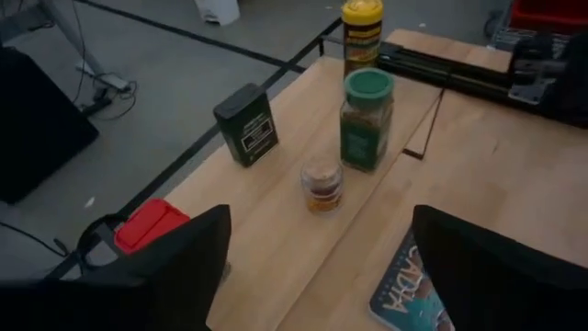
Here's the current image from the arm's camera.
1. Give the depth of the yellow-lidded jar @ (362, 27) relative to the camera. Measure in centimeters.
36.2 centimeters
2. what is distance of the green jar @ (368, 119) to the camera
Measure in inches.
10.8 inches
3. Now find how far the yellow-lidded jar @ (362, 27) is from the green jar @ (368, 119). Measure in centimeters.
15.7 centimeters
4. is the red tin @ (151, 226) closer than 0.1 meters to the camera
nope
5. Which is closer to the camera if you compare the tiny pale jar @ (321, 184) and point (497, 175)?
the tiny pale jar @ (321, 184)
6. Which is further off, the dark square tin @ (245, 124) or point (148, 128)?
point (148, 128)
